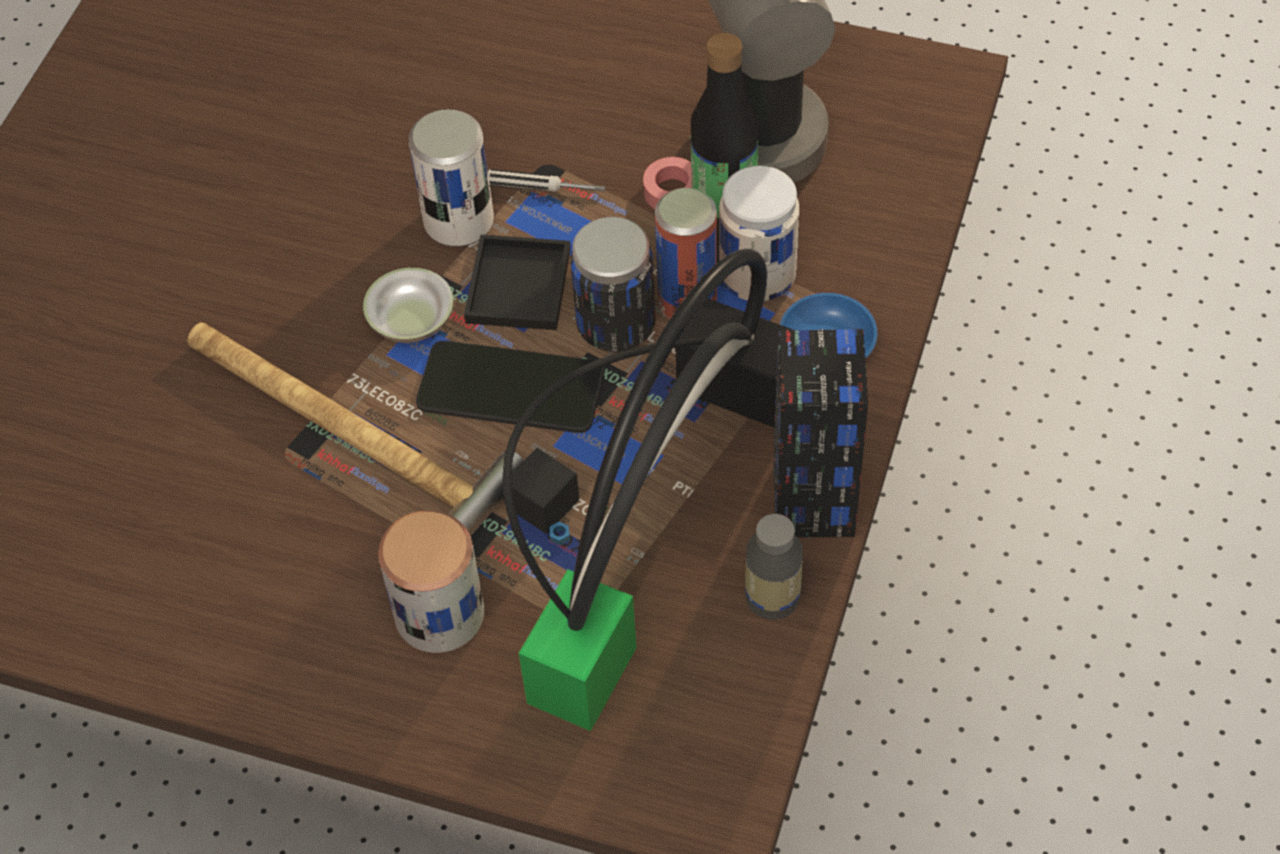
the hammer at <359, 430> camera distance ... 6.0 feet
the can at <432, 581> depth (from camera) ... 5.4 feet
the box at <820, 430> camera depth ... 5.4 feet
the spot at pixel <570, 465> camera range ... 6.0 feet
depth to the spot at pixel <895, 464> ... 8.5 feet
